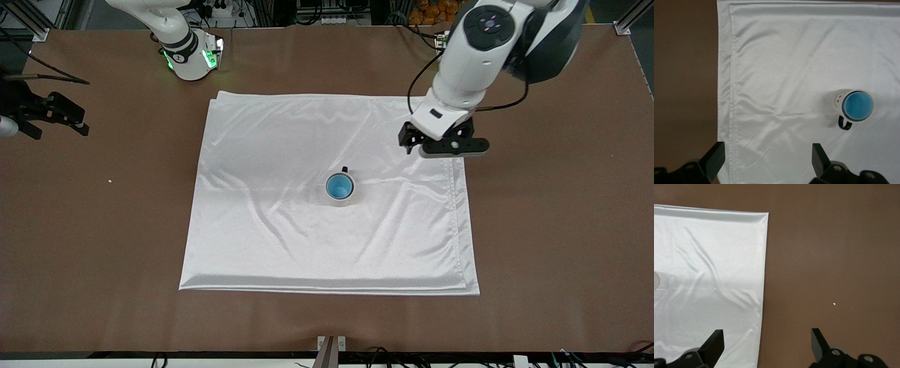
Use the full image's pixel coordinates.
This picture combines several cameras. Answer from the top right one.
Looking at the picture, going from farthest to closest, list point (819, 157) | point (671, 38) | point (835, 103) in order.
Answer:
1. point (671, 38)
2. point (835, 103)
3. point (819, 157)

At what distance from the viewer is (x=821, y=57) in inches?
18.91

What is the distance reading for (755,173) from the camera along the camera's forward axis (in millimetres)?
517

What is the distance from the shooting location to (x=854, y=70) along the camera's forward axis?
481 mm

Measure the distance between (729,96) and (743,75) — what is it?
0.087 meters

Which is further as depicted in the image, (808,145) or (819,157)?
(808,145)

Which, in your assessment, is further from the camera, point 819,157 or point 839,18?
point 839,18

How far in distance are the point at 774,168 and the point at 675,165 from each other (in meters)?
0.353

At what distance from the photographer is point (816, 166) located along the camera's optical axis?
0.134 meters

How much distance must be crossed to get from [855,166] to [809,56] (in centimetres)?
41.1

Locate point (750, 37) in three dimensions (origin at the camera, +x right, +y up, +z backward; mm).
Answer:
(-90, 182, -479)

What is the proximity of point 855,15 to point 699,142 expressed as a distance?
2.186 feet

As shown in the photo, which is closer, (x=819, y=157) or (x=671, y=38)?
(x=819, y=157)

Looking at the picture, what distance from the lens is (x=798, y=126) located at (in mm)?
501

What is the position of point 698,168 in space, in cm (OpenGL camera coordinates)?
(-5.6, -5.2, -10.3)

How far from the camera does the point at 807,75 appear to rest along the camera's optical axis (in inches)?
19.13

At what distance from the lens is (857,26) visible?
469 mm

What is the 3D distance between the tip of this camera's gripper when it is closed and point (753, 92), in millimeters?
344

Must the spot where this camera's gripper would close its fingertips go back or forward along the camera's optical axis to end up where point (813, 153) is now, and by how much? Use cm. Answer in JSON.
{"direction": "back", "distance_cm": 2.3}

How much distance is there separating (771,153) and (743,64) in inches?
12.46

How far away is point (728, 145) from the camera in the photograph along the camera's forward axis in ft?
1.675

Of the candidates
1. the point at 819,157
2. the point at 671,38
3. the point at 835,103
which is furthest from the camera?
the point at 671,38

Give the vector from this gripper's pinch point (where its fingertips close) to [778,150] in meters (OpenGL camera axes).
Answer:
(0.011, -0.131, -0.345)

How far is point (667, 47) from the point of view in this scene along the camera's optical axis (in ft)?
1.603

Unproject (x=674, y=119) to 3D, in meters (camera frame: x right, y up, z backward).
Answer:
(-0.358, -0.088, -0.508)

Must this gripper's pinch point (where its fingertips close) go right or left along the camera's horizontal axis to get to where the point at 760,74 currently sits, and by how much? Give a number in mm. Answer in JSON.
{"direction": "left", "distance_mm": 47}

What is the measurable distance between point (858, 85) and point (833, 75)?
91 mm
